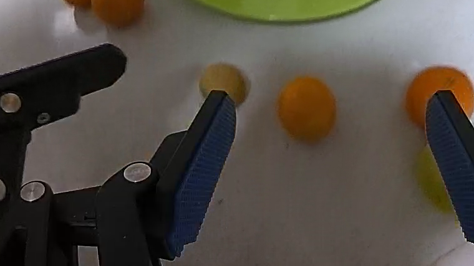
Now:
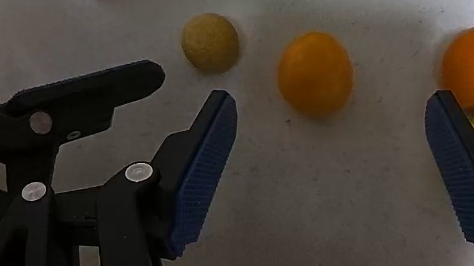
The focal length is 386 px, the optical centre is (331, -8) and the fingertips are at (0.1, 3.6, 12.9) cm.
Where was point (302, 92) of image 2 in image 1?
[297, 121]
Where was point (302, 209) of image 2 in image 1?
[295, 219]
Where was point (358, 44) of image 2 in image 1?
[340, 85]
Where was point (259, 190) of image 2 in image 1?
[259, 204]
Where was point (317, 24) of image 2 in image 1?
[306, 70]
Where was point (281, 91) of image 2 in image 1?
[280, 122]
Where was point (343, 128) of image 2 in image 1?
[330, 151]
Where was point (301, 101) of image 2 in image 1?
[296, 129]
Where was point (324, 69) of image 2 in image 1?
[313, 103]
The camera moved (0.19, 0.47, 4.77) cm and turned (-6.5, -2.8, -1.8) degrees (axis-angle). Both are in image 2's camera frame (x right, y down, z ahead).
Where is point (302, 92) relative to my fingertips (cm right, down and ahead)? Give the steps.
Same point in image 1: (297, 121)
Lens distortion: too large to triangulate
Depth ~ 15.0 cm
Right of the camera = (x - centre x) * depth / focal length = (302 - 331) * 15.0 / 386 = -1.1 cm
Down from the camera = (y - centre y) * depth / focal length = (92 - (-8)) * 15.0 / 386 = 3.9 cm
Offset = (right, down, depth) - fingertips = (-1.1, 3.9, 15.0) - (0.1, 3.6, 12.9) = (-1.2, 0.3, 2.1) cm
Is that point where the fingertips would close? no
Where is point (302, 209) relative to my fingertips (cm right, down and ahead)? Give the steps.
Same point in image 1: (295, 219)
Lens distortion: too large to triangulate
Depth ~ 13.9 cm
Right of the camera ~ -1.2 cm
Down from the camera ~ 8.8 cm
Offset = (right, down, depth) - fingertips = (-1.2, 8.8, 13.9) - (0.1, 3.6, 12.9) = (-1.3, 5.2, 1.0) cm
Is that point where the fingertips would close? no
